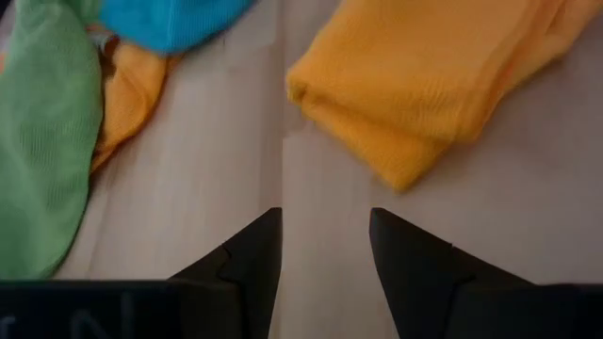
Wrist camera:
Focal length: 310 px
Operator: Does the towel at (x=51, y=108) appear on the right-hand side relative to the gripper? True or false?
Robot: false
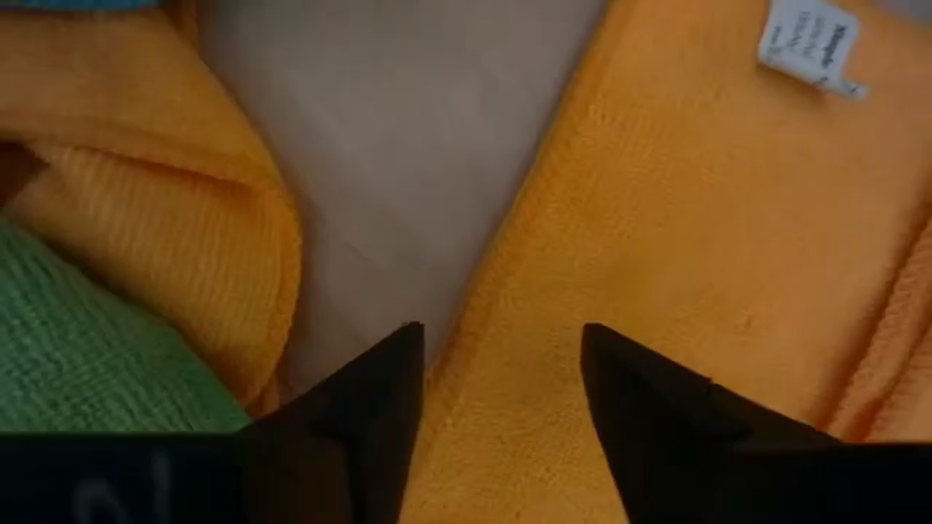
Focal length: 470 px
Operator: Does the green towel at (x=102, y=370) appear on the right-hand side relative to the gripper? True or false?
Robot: false
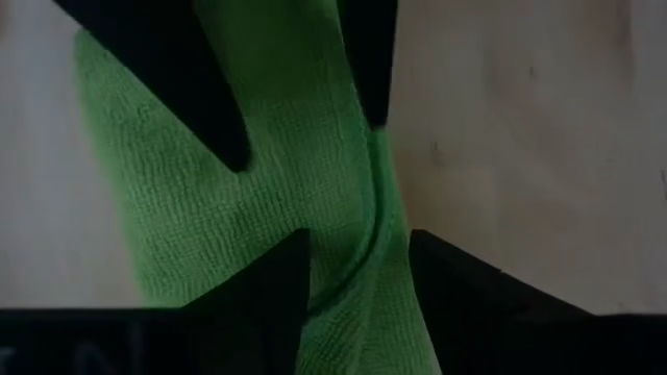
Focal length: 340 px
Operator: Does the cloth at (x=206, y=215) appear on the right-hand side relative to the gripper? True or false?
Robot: false
